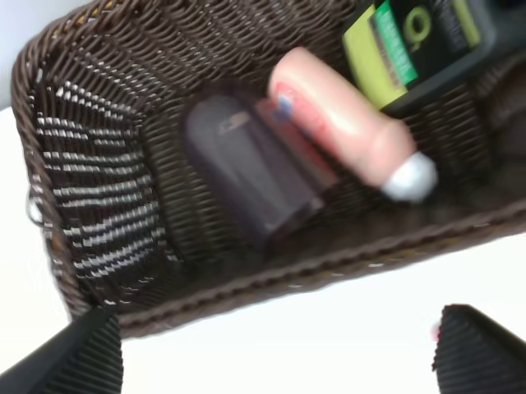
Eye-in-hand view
I'd like the real length of the pink bottle at (345, 124), please.
Options: 3 inches | 5 inches | 17 inches | 9 inches
5 inches
Guess how far the pink bottle at (345, 124) is from the lens.
Options: 11 inches | 6 inches
11 inches
Can the hand, opened 2 inches, get around the pink bottle at (345, 124)?
Options: No | Yes
Yes
Distance of the dark-looking cup from the lens?
Options: 12 inches | 6 inches | 25 inches | 3 inches
12 inches
Report the depth value at the dark green bottle at (420, 41).
Options: 32 inches | 18 inches | 5 inches | 10 inches
10 inches
